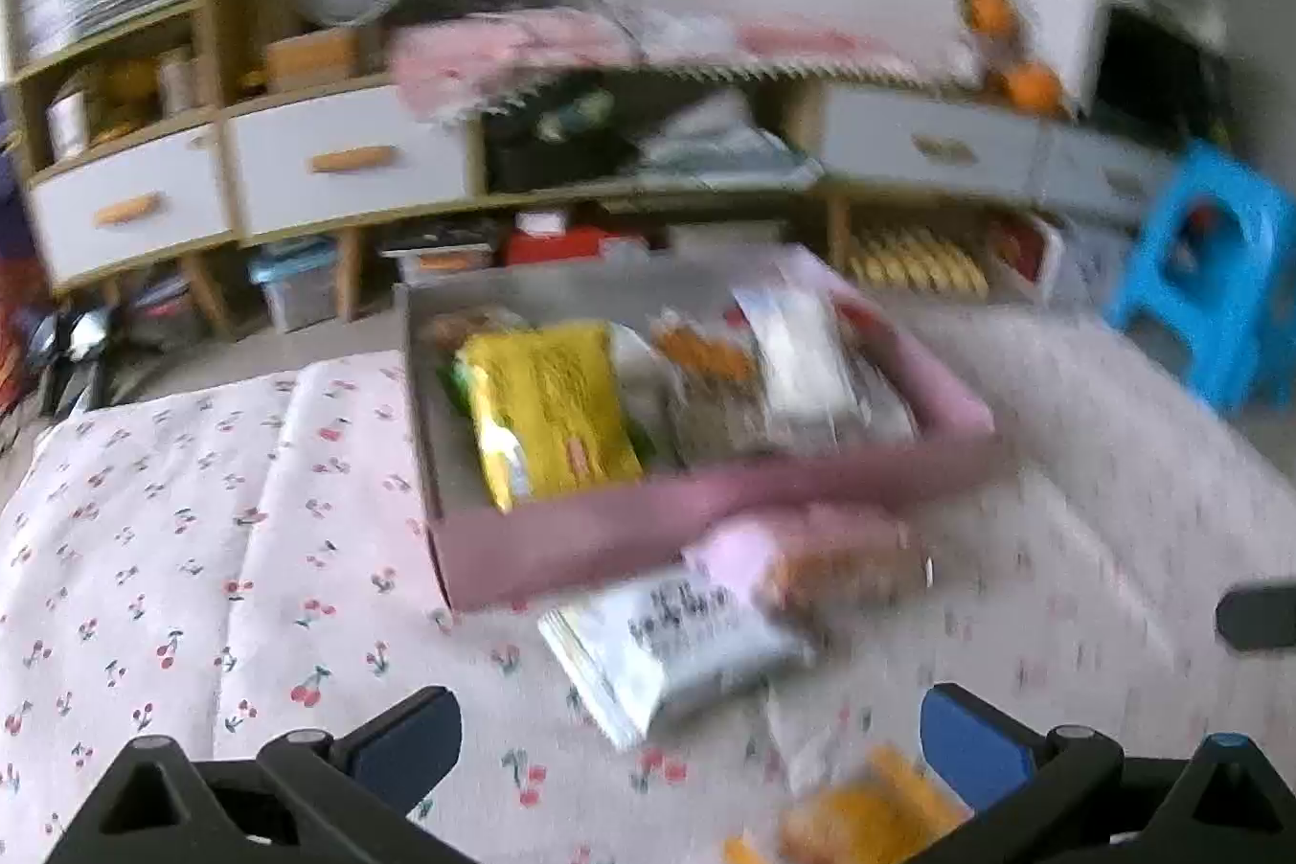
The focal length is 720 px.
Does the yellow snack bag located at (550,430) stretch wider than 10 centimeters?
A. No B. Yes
A
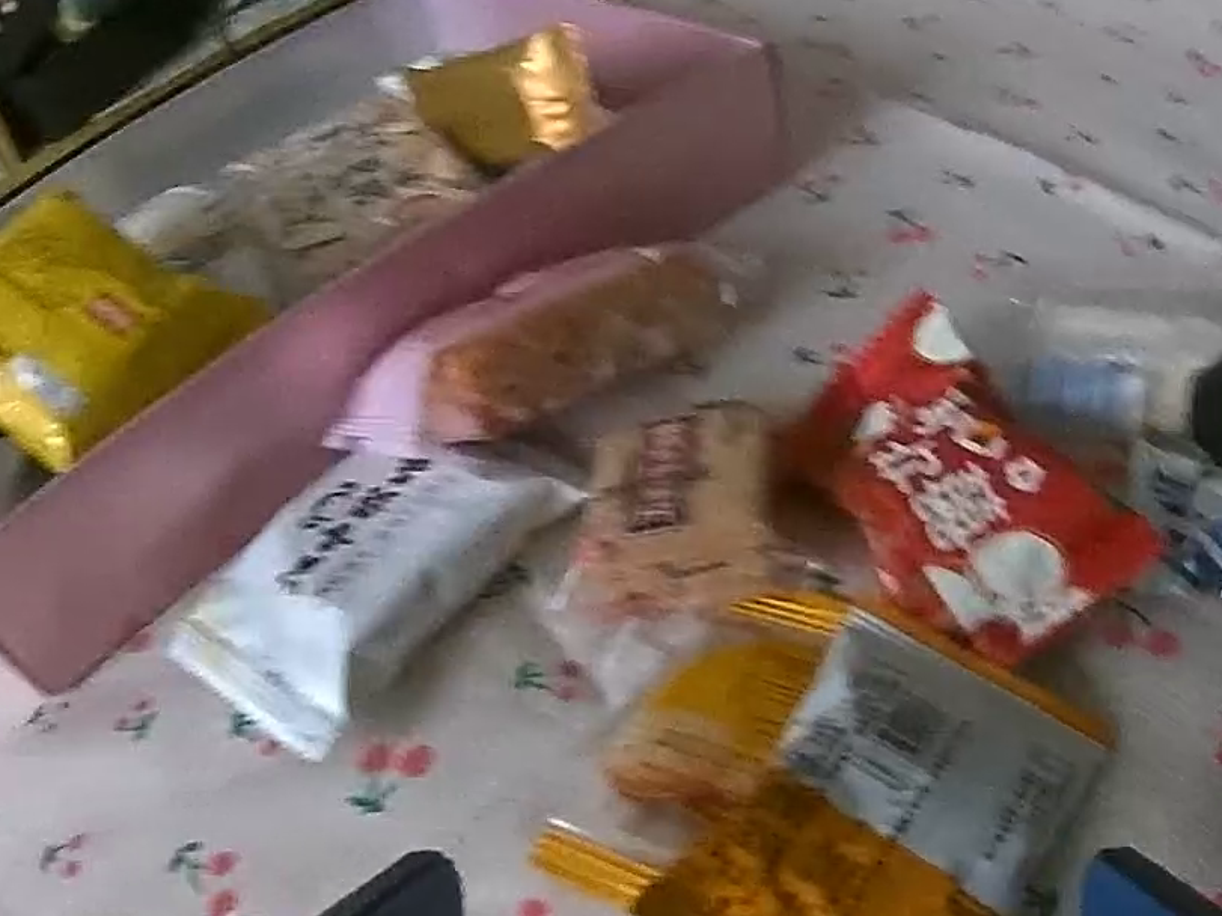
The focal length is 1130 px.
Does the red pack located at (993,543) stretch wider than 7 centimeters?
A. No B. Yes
A
